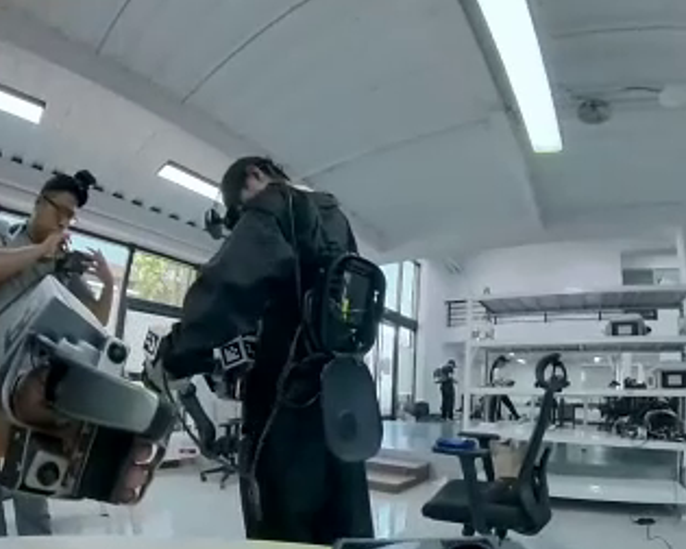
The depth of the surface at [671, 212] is 2.21 meters.
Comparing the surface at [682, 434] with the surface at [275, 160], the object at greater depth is the surface at [275, 160].
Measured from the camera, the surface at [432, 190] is 3.15 meters away.
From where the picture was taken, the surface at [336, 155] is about 2.94 meters away.
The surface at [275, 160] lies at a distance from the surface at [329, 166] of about 0.47 meters.
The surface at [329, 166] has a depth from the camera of 3.09 meters.
